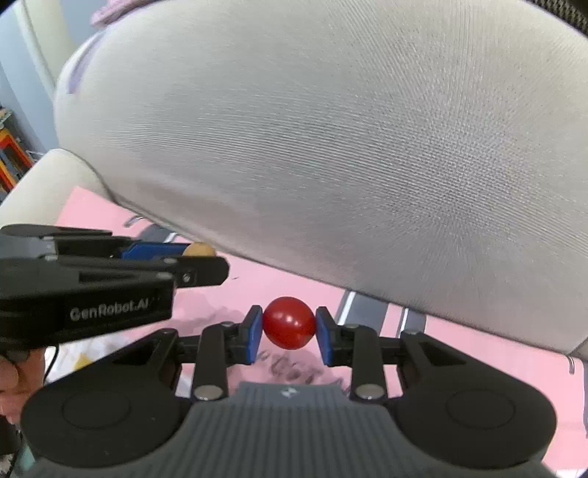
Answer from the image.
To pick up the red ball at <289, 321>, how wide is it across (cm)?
2.8 cm
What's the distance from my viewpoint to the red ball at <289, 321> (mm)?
134 mm
